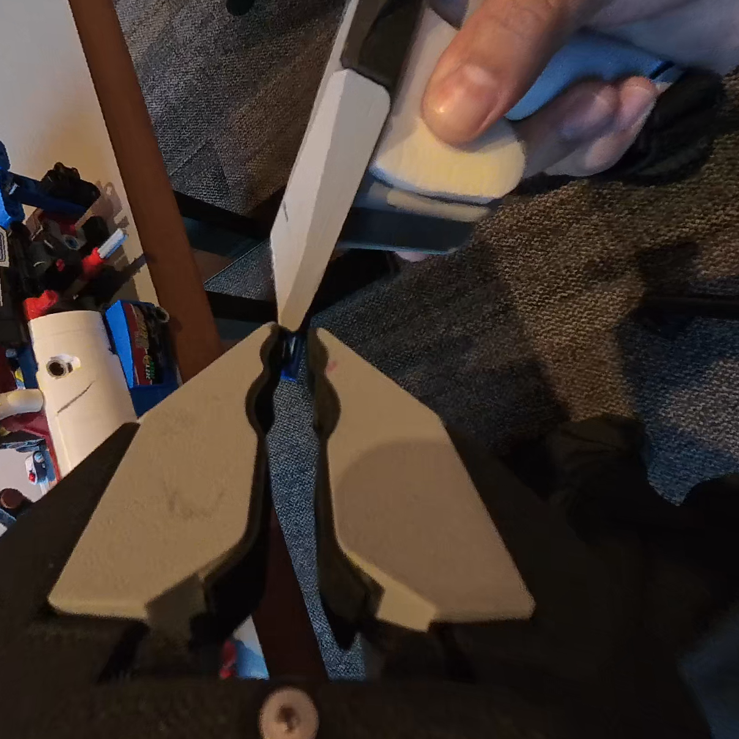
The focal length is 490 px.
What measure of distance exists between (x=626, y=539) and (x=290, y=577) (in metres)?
0.227

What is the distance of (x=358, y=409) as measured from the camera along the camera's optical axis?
0.326 ft

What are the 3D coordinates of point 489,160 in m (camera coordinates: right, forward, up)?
(0.031, 0.144, 0.058)

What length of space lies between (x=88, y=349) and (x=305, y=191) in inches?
3.83

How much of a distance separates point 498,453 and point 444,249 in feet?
2.251

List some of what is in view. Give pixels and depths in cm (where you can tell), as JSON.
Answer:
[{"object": "small blue lego pin", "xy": [287, 365]}, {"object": "grey carpet", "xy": [534, 330], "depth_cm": 79.2}]

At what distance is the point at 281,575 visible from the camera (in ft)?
0.639

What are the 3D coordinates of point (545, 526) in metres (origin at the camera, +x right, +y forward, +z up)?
(0.026, 0.080, -0.024)

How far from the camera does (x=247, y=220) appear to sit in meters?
0.950

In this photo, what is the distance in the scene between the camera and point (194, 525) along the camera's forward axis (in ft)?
0.234

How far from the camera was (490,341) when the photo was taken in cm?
81.8

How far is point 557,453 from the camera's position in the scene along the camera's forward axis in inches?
23.81

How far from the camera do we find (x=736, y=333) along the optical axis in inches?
27.45

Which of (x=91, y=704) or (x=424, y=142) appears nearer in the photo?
(x=91, y=704)

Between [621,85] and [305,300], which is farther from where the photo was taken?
[621,85]

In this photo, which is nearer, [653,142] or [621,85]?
[621,85]

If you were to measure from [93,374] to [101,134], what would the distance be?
0.406ft

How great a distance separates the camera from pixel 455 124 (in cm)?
13.2
